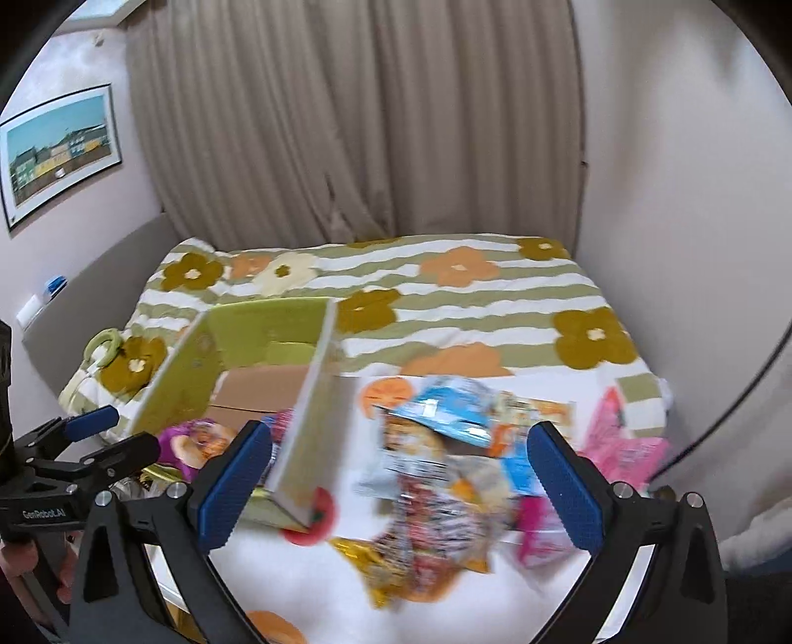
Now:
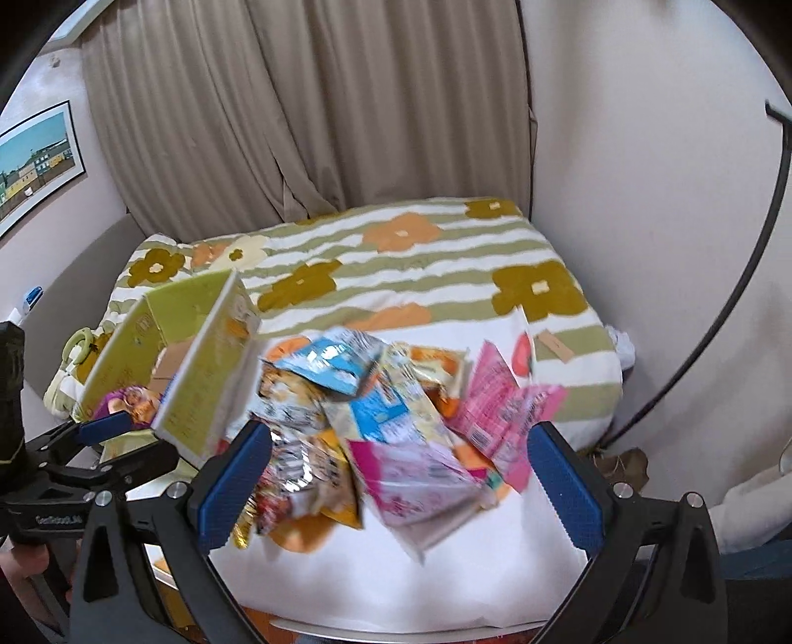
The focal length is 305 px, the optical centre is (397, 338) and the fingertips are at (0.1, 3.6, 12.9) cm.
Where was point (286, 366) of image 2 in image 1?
[407, 416]
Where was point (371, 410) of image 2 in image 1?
[522, 466]
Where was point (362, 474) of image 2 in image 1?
[526, 526]
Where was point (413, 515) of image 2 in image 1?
[552, 556]
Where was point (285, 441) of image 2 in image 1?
[440, 501]
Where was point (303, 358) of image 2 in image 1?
[424, 407]
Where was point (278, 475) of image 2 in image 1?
[435, 535]
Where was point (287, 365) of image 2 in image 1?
[409, 414]
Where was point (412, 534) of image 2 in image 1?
[544, 572]
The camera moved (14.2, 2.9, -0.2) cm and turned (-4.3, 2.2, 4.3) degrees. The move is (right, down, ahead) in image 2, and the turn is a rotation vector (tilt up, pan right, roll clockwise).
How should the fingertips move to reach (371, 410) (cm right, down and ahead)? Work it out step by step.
Match in image 1: (522, 466)
Lens distortion: too large to triangulate
Depth ≈ 27.0 cm
Right of the camera ≈ -2.4 cm
Down from the camera ≈ 6.5 cm
Offset = (right, down, depth) - fingertips = (-2.4, 6.5, 27.0) - (0.1, 3.6, 12.9) = (-2.5, 2.9, 14.1) cm
Between the fingers? no
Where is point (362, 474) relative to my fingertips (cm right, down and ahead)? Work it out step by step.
Match in image 1: (526, 526)
Lens distortion: too large to triangulate
Depth ≈ 22.6 cm
Right of the camera ≈ -2.8 cm
Down from the camera ≈ 10.9 cm
Offset = (right, down, depth) - fingertips = (-2.8, 10.9, 22.6) - (0.1, 3.6, 12.9) = (-2.9, 7.3, 9.7) cm
Between the fingers? no
